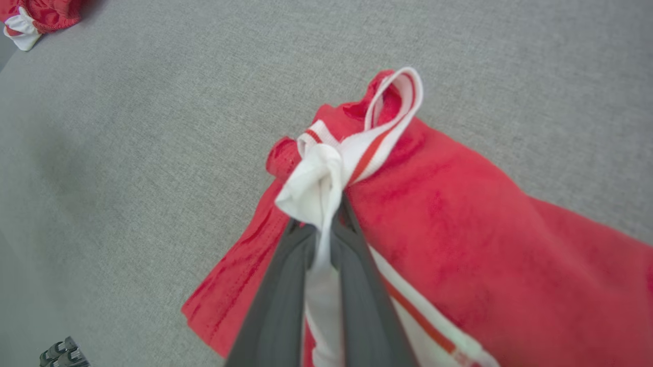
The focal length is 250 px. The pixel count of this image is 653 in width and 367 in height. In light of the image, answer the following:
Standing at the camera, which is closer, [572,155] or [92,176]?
[572,155]

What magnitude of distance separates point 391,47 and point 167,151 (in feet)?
0.577

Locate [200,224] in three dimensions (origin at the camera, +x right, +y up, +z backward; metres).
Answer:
(-0.082, -0.029, -0.162)

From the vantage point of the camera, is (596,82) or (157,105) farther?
(157,105)

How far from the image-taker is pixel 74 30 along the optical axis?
0.262 meters

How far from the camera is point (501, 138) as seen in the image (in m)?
0.138

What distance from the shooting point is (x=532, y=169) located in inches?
5.13

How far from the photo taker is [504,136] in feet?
0.453

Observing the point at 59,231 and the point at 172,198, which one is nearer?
the point at 172,198

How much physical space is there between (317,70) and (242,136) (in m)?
0.069

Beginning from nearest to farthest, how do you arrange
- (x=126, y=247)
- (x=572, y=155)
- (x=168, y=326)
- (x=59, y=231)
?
(x=572, y=155) < (x=168, y=326) < (x=126, y=247) < (x=59, y=231)

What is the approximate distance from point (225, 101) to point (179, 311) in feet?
0.472

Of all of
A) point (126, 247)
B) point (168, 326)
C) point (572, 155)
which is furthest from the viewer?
point (126, 247)

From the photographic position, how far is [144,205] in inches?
6.94

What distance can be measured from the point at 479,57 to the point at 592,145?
80 millimetres

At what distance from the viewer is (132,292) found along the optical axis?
0.165 m

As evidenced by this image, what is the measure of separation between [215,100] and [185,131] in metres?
0.032

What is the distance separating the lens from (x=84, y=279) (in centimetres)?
17.8

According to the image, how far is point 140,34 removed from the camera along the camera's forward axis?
0.748 feet

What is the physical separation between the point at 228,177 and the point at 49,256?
17.7 centimetres

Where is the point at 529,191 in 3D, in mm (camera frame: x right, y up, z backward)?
(106, -6, -127)

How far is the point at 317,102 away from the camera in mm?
166

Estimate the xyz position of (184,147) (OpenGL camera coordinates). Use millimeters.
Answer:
(-102, 24, -179)
